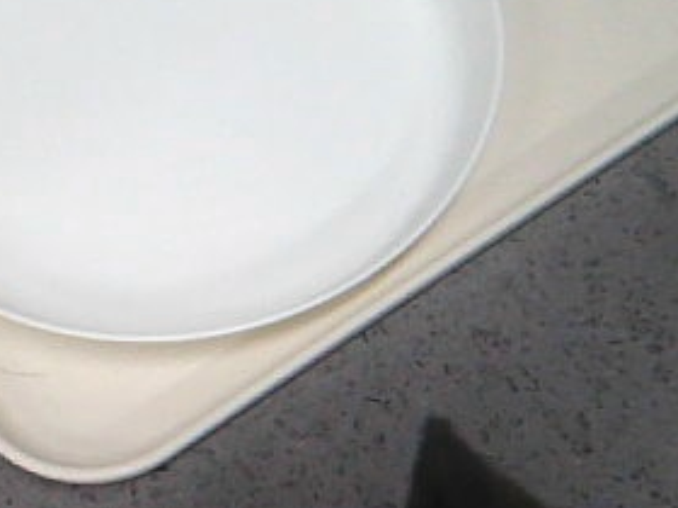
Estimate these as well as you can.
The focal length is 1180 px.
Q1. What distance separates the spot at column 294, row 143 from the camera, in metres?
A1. The spot at column 294, row 143 sits about 0.322 m away.

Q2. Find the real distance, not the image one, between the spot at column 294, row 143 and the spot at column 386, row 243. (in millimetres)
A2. Looks like 41 mm.

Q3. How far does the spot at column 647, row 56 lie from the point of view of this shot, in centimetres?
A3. It's 34.3 cm away.

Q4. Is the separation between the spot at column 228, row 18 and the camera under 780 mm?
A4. yes

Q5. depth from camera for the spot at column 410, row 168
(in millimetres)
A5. 317 mm.

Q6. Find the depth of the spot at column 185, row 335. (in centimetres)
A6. I'd say 28.1 cm.

